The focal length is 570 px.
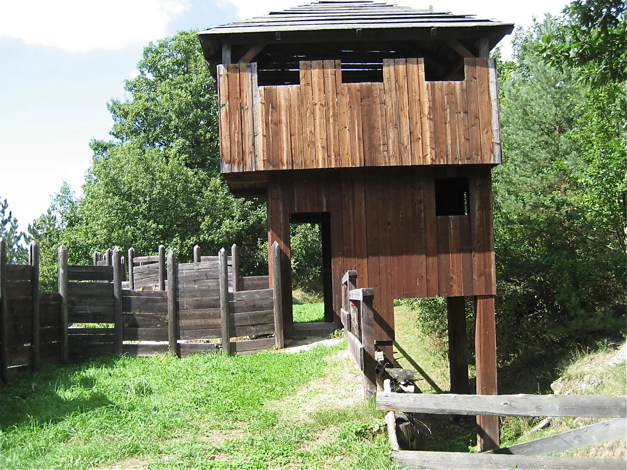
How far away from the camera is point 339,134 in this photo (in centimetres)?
1121

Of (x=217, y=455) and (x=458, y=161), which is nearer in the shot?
(x=217, y=455)

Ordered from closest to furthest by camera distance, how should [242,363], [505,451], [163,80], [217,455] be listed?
1. [217,455]
2. [505,451]
3. [242,363]
4. [163,80]

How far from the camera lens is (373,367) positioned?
25.5 feet

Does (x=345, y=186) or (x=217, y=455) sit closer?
(x=217, y=455)

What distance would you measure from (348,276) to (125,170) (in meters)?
20.1

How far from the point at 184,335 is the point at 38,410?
12.2 feet

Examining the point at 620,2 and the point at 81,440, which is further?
the point at 620,2

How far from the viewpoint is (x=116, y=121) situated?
3469 centimetres

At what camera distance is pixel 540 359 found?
53.0 feet

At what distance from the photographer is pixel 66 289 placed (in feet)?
36.4

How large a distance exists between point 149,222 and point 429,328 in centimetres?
1379

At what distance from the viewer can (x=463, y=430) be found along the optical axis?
13.8 metres

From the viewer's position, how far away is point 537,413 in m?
6.66

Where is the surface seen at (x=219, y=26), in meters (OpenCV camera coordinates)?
(-1.88, -4.17, 11.37)

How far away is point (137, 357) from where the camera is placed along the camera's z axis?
439 inches

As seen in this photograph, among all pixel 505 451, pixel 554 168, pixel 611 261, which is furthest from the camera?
pixel 554 168

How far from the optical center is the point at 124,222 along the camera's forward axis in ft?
86.0

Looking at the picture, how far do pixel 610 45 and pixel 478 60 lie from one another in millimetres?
2565

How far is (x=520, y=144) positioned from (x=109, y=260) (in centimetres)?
1606

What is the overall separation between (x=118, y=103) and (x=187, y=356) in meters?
26.9

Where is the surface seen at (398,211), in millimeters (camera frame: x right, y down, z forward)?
(1739, -489, 11672)

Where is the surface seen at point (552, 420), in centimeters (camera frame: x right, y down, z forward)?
(479, 373, 1141)
